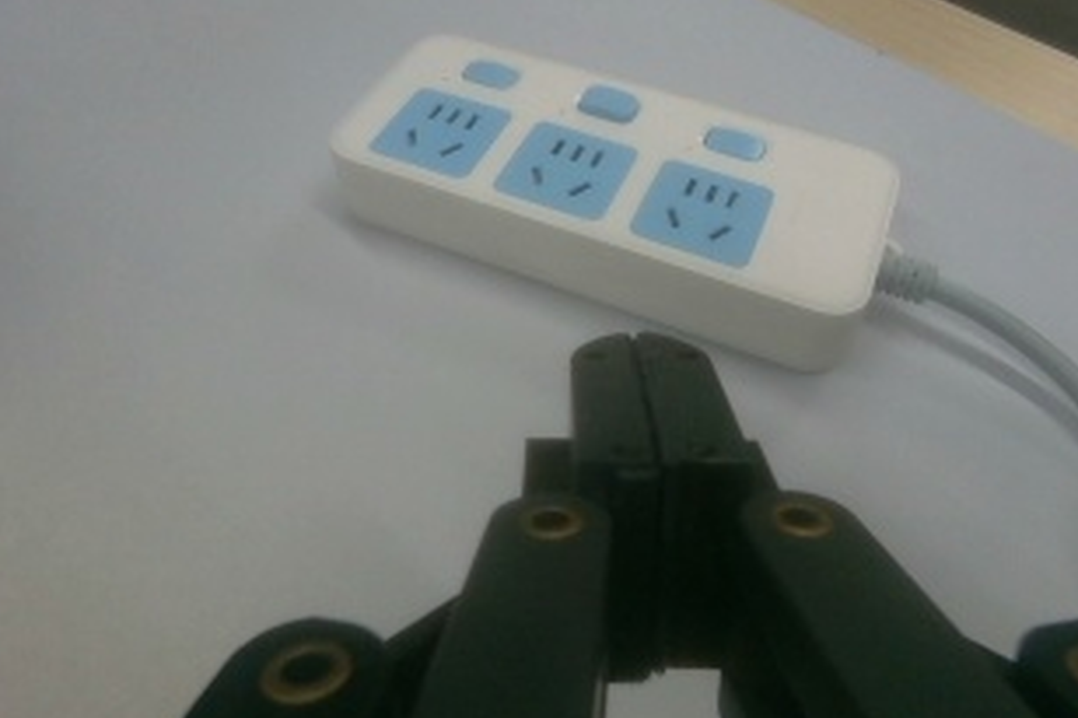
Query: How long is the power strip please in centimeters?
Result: 16.4 centimetres
